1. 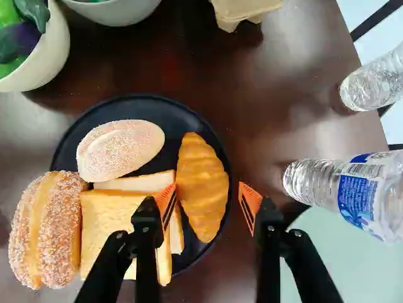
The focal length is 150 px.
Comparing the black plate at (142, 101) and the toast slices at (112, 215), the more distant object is the black plate.
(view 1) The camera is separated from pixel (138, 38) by 22.4 cm.
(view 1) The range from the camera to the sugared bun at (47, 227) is 15.1 cm.
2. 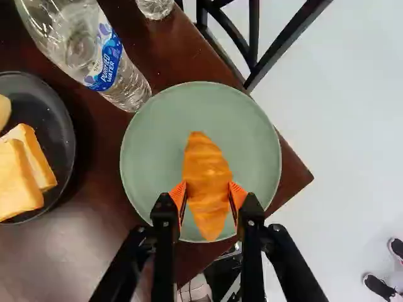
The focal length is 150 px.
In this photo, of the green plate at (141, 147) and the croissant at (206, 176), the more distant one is the green plate.
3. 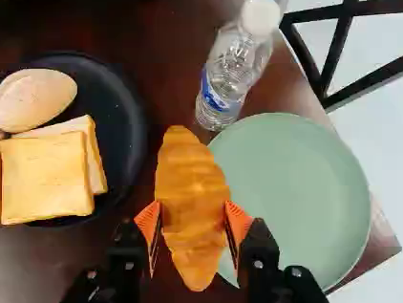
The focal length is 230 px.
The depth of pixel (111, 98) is 34.0 cm.
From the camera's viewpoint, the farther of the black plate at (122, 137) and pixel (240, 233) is the black plate at (122, 137).
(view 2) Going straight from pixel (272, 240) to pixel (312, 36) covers 139.6 cm.
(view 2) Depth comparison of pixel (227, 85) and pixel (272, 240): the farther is pixel (227, 85).
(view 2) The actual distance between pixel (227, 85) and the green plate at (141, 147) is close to 17.0 cm.
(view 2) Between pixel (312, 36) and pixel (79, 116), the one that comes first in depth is pixel (79, 116).
